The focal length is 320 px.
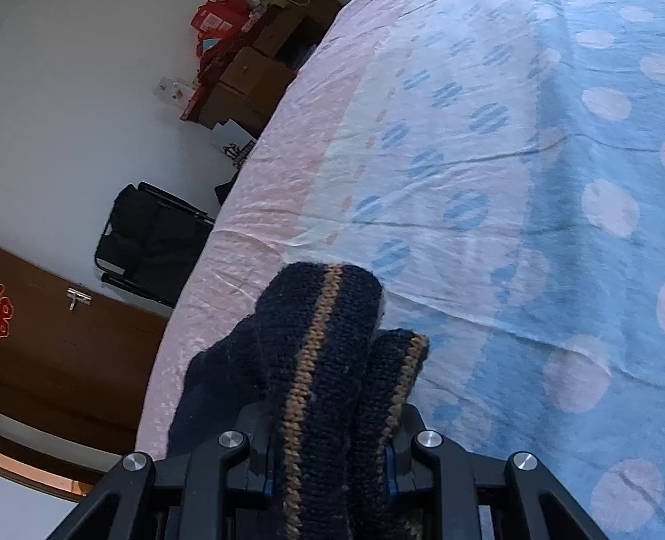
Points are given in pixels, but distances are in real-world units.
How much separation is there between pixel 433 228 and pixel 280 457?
147 millimetres

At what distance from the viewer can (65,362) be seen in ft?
4.219

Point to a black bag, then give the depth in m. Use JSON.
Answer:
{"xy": [149, 236], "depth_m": 1.540}

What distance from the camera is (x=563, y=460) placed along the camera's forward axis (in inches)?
3.16

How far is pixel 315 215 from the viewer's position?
0.913ft

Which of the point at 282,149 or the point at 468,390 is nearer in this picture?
the point at 468,390

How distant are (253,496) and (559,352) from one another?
0.389 ft

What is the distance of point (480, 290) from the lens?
0.143 m

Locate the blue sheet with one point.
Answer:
(585,141)

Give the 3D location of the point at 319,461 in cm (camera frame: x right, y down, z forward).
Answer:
(-0.3, 4.8, 7.1)

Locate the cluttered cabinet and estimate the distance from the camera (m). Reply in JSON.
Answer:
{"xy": [254, 69], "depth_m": 1.362}

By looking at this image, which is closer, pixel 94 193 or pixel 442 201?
pixel 442 201

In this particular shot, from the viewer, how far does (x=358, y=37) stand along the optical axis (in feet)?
1.345

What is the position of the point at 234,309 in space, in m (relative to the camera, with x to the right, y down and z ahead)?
(-0.100, 0.040, 0.318)

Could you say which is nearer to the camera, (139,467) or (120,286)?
(139,467)

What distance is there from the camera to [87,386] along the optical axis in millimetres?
1363

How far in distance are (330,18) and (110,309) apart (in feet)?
7.174

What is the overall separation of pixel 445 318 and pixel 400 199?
0.293 feet

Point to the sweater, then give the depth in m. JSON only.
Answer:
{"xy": [317, 352], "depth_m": 0.082}

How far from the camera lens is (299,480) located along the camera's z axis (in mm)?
68

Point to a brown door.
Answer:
(33, 330)

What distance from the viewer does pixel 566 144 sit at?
12.6cm
